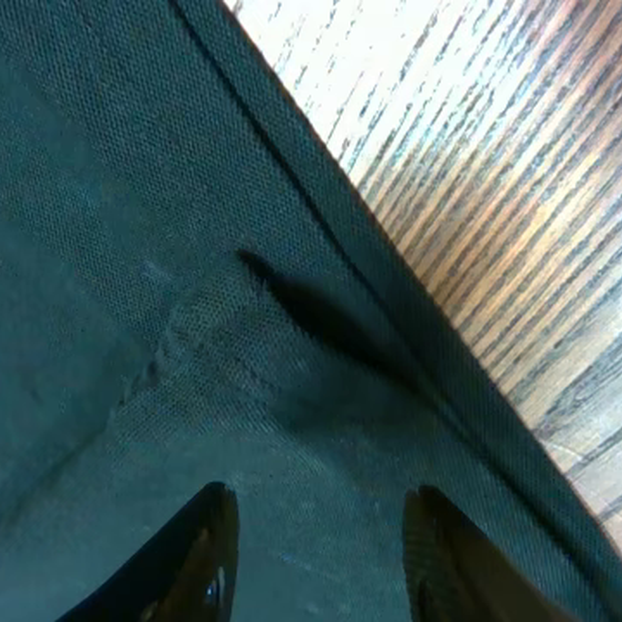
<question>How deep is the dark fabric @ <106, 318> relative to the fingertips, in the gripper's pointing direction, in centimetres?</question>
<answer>about 5.0 centimetres</answer>
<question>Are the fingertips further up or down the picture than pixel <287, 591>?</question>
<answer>up</answer>
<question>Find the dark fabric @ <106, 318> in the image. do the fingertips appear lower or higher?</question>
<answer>lower</answer>
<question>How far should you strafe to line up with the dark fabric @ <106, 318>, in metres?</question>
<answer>left: 0.051 metres</answer>
